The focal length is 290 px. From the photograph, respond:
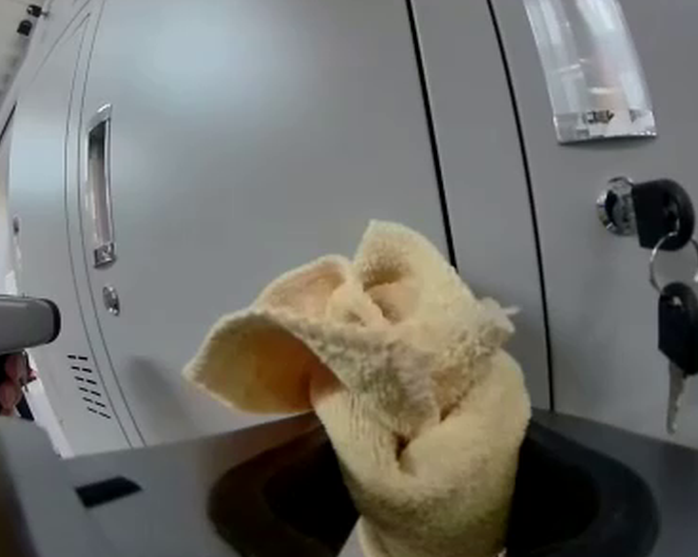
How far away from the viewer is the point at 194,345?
0.155 metres

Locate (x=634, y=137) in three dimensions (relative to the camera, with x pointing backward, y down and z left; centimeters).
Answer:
(-6.2, -5.1, -9.8)

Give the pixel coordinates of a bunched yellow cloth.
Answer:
(390, 383)

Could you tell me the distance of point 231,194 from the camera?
129 millimetres

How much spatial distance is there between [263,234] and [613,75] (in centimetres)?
15.4

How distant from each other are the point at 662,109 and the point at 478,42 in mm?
77

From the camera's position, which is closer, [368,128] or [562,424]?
[562,424]

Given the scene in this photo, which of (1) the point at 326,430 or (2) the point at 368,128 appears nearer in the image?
(1) the point at 326,430

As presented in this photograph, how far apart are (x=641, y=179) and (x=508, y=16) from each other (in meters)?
0.081

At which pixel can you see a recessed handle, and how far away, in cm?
[586,37], 6.1 cm

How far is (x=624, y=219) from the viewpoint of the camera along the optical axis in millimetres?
68

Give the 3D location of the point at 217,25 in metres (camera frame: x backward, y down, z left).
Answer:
(-0.122, -0.127, 0.078)

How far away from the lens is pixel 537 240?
8.4 centimetres

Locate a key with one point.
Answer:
(678, 326)

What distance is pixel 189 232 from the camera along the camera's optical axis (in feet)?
0.469

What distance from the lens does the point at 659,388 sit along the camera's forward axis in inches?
2.77

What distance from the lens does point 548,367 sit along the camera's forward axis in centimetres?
8.9

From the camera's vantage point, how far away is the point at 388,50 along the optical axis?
92 mm

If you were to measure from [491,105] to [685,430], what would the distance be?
0.169 m

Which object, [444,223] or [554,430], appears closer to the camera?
[554,430]
